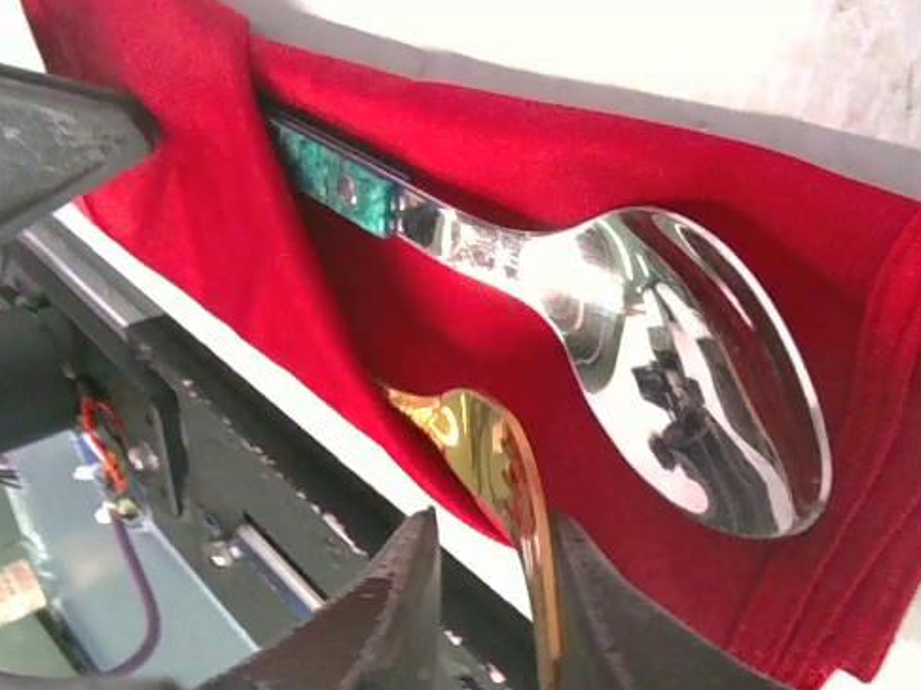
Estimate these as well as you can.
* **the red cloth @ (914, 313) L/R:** right
